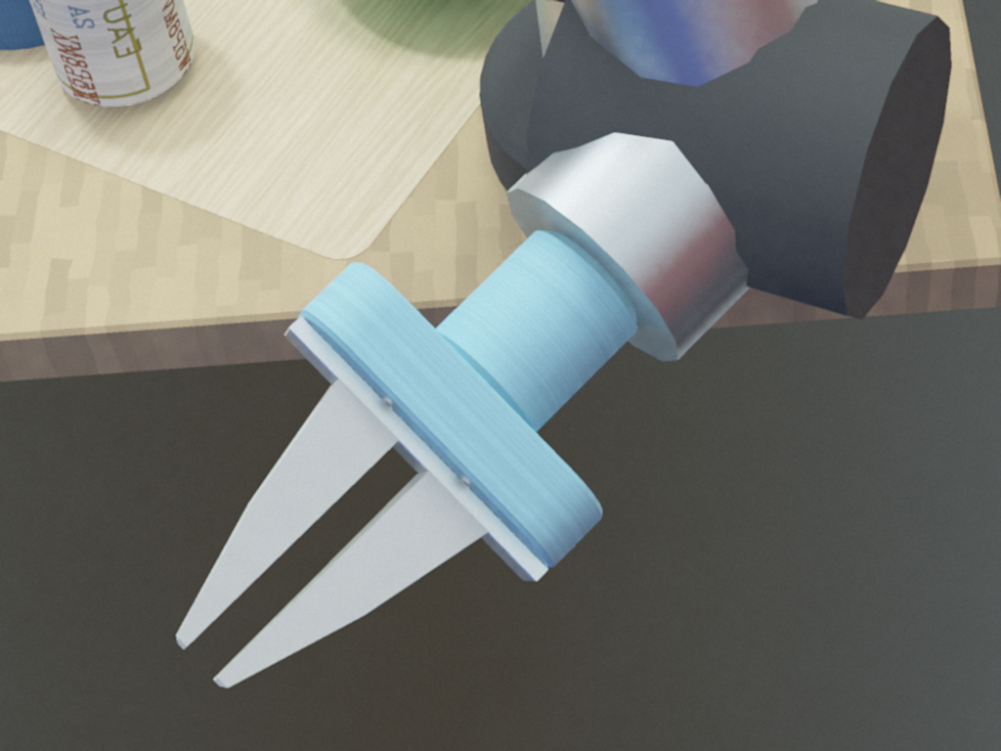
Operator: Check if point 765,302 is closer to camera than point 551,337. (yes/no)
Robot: no
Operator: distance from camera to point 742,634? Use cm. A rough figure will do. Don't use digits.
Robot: one hundred fifty-nine centimetres
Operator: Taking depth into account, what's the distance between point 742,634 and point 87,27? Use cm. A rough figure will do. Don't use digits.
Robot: seventy-nine centimetres
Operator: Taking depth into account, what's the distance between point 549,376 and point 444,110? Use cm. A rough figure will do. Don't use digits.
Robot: twenty-eight centimetres
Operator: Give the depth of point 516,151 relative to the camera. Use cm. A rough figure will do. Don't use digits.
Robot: ninety-one centimetres
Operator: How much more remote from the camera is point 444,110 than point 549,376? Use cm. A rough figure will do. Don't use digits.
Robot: twenty-five centimetres
